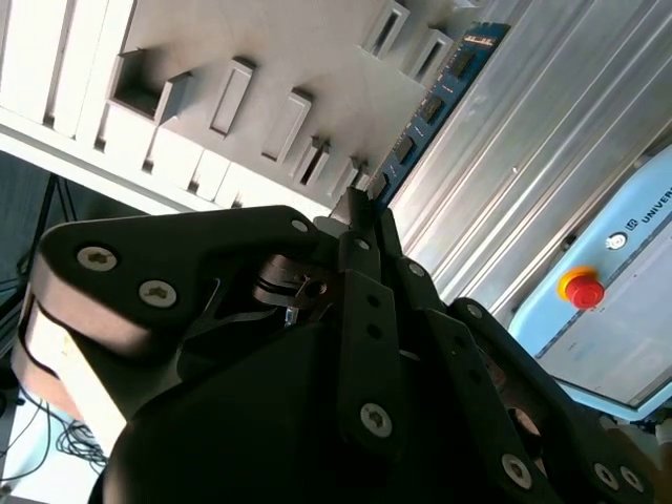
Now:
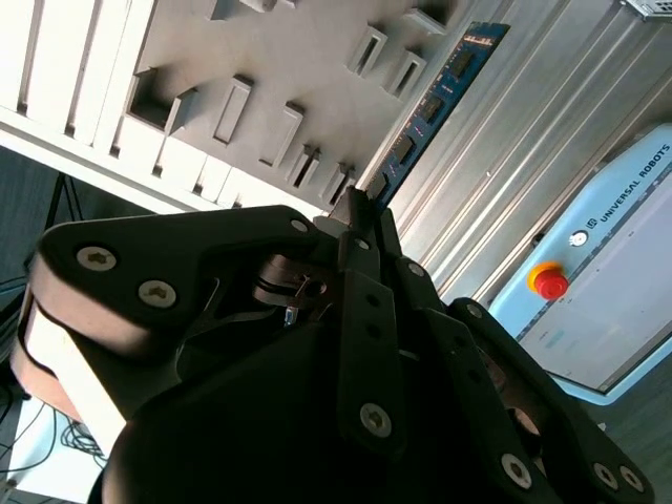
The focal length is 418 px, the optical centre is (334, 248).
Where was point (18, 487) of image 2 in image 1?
[12, 494]
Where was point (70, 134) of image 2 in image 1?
[50, 125]
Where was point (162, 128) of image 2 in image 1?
[151, 117]
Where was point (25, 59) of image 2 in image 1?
out of view
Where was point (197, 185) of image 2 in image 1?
[193, 182]
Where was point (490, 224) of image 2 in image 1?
[516, 225]
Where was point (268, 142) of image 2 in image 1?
[271, 133]
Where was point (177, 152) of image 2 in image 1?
[170, 145]
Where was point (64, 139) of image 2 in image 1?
[43, 130]
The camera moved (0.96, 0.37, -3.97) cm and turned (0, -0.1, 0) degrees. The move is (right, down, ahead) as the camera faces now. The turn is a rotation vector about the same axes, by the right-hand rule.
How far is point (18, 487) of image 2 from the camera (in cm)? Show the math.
In image 1: (12, 494)
Lens distortion: small
Without the rotation = (12, 494) rotated by (0, 0.1, 0) degrees = (13, 494)
Parallax in y = 494 - 487 = 7 px, too small to triangulate
Depth ≈ 164.3 cm
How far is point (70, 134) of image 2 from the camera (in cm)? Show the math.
In image 1: (50, 125)
Lens distortion: small
Without the rotation = (50, 125) rotated by (0, 0.1, 0) degrees = (51, 125)
Parallax in x = 51 - 70 = -19 px
Pixels from centre = 51 - 334 = -283 px
Depth = (focal length × move right - pixels from centre × move ahead) / parallax = (418 × 0.96 - (-283) × (-3.97)) / (-19) = (401.28 - 1123.51) / (-19) = -722.23 / (-19) = 38.0 cm
